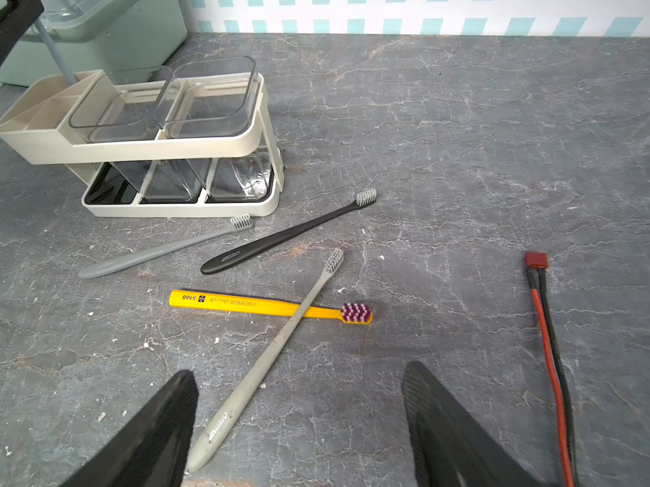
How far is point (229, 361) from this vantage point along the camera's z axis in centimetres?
21.9

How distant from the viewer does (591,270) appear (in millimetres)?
247

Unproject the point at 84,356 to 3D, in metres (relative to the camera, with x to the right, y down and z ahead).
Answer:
(-0.214, 0.094, 0.221)

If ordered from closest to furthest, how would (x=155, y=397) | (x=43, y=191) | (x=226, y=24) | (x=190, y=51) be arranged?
(x=155, y=397), (x=43, y=191), (x=190, y=51), (x=226, y=24)

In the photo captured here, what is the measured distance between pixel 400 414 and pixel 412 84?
364 millimetres

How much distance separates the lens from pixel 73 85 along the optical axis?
8.80 inches

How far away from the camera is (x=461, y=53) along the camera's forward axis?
0.405 meters

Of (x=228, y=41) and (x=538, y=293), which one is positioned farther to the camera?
(x=228, y=41)

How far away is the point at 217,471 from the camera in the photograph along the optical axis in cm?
18.6

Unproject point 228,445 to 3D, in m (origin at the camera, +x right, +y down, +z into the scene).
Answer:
(-0.070, 0.135, 0.193)

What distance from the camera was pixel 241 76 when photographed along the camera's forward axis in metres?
0.238

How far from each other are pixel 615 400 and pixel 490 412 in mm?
78

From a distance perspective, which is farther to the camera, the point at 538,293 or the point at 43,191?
the point at 43,191

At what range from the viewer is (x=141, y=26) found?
0.374 metres

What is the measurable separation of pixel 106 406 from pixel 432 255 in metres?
0.298

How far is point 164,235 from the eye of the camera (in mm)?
279

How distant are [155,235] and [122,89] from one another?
0.139 metres
